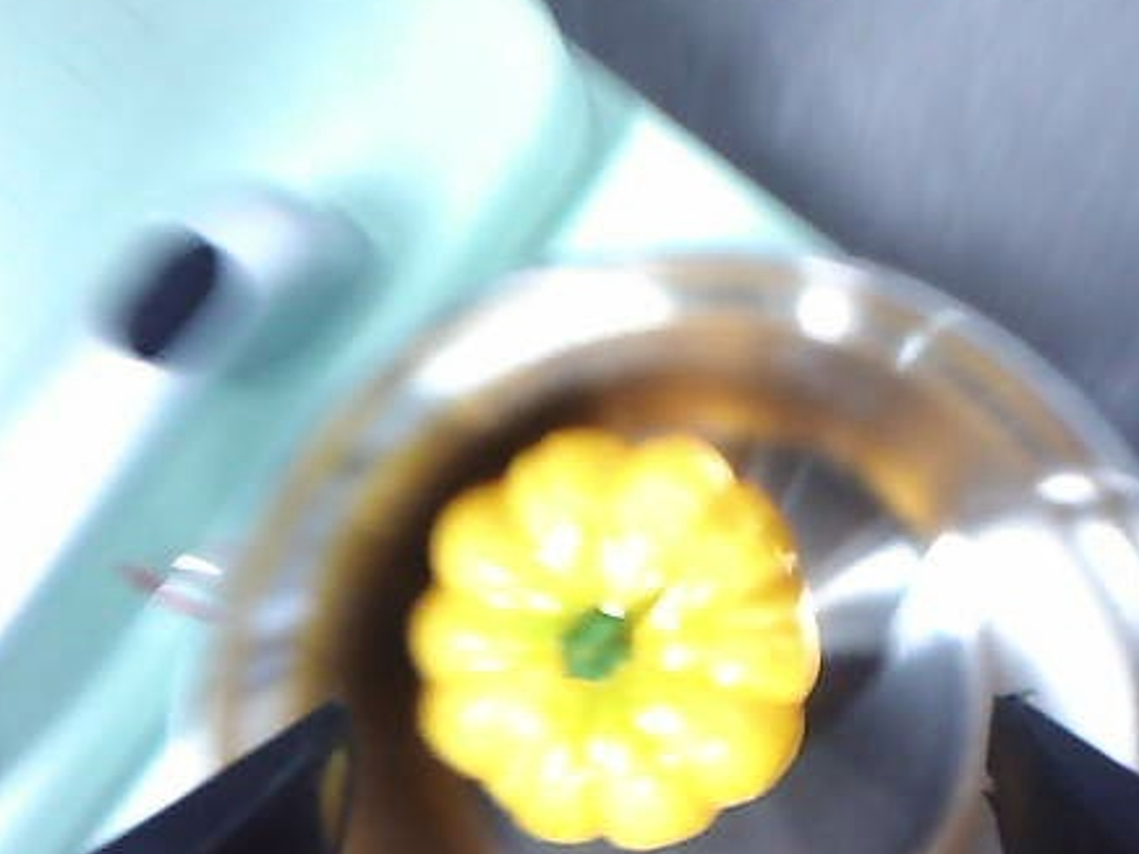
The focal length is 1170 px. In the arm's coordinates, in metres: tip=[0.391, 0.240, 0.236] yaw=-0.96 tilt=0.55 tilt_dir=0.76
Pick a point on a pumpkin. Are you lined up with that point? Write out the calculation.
Pumpkin: pixel (612, 667)
Spot straight below the gripper: (712, 707)
Offset right in the picture ≈ -0.018 m
Offset up in the picture ≈ 0.006 m
Picture right, in the arm's axes = (cos(yaw), sin(yaw)) = (cos(-0.96), sin(-0.96)) = (0.574, -0.819)
Picture up, in the arm's axes = (-sin(yaw), cos(yaw)) = (0.819, 0.574)
Move = offset right × picture right + offset up × picture up = -0.018 × (0.574, -0.819) + 0.006 × (0.819, 0.574) = (-0.005, 0.018) m
Target = tip + move = (0.391, 0.240) + (-0.005, 0.018) = (0.386, 0.258) m
Length of the move = √((-0.005)² + 0.018²) = 0.019 m
Lined up (within 0.02 m)? 0.019 < 0.02, so yes
